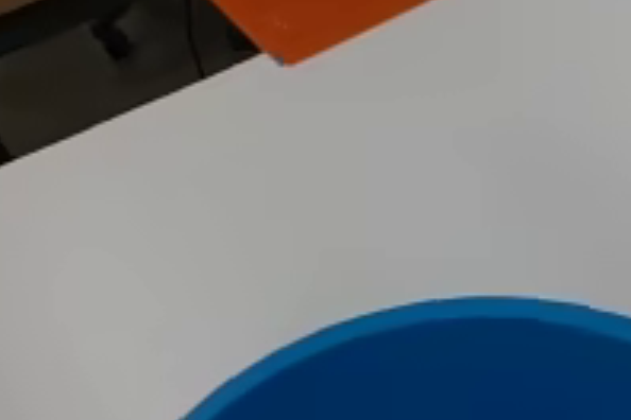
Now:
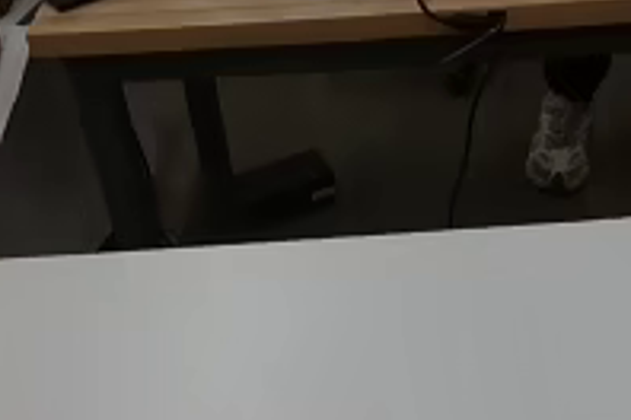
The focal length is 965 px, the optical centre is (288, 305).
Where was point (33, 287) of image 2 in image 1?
out of view
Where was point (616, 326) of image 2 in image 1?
[247, 172]
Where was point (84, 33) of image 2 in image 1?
out of view
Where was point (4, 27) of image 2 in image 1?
out of view
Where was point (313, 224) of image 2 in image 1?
hidden
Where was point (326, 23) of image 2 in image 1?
out of view
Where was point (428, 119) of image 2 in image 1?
hidden
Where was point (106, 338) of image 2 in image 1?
out of view
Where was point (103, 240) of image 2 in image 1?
out of view
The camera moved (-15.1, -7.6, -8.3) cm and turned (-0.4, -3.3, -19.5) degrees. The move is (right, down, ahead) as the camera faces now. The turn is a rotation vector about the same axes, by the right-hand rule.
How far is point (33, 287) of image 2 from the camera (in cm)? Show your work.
Same point in image 1: out of view, so can't triangulate
Estimated depth ~ 61.0 cm
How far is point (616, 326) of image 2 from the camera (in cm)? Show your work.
Same point in image 1: (247, 172)
Lens distortion: small
With the camera's turn undone = (247, 172) rotated by (0.4, 3.3, 19.5) degrees = (349, 168)
Parallax in x = 349 - 616 = -267 px
Pixels from centre = 349 - 288 = 61 px
Depth = (focal length * move right - pixels from centre * move ahead) / parallax = (965 * (-15.1) - 61 * (-8.3)) / (-267) = (-14571.5 - (-506.3)) / (-267) = -14065.2 / (-267) = 52.7 cm
